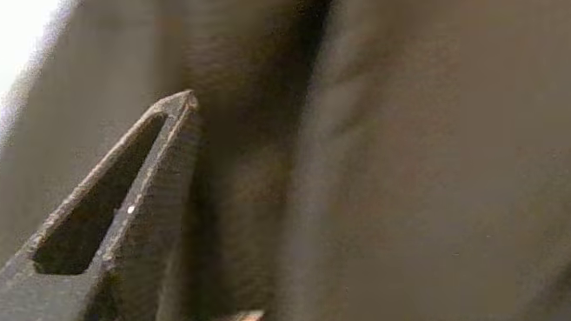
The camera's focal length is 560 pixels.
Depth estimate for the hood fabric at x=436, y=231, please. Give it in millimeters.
173
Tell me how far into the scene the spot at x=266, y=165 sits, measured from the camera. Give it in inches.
7.5
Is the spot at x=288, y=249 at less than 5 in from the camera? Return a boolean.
False
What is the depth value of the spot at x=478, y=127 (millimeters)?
179
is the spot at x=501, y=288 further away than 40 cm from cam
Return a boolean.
False
